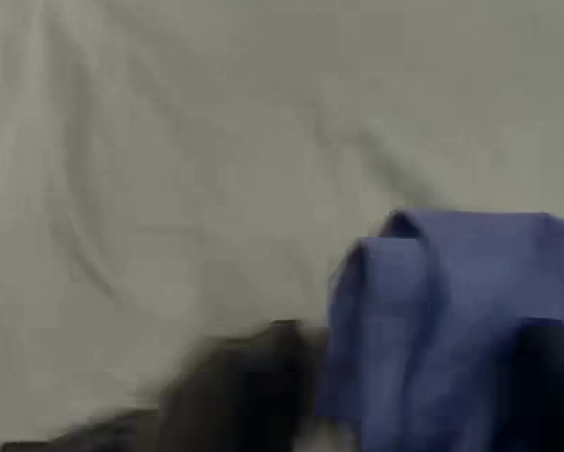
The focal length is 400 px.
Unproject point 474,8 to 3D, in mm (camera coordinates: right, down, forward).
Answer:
(84, -98, 145)

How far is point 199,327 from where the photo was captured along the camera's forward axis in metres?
0.125

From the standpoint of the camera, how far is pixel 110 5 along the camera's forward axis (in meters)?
0.225

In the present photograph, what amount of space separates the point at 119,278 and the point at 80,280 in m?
0.020

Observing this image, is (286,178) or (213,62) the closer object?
(286,178)

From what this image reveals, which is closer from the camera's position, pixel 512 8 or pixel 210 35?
pixel 512 8

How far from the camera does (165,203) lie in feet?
0.481

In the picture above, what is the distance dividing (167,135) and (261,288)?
77mm

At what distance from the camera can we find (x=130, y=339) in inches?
5.14

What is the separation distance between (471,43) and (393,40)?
0.034m

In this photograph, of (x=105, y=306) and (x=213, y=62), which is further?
(x=213, y=62)

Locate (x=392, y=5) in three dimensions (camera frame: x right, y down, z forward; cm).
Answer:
(4.7, -10.1, 15.8)

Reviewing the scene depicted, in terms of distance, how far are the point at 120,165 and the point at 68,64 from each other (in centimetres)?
10.0

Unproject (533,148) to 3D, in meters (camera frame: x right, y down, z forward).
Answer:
(0.084, -0.024, 0.113)

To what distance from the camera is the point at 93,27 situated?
21.8cm

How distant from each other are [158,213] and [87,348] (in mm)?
56

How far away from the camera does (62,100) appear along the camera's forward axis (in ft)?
0.636

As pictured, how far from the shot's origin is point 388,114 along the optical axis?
13.5cm

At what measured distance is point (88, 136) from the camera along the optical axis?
0.174 metres

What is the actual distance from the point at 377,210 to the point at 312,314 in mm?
38

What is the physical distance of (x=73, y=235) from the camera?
154 mm
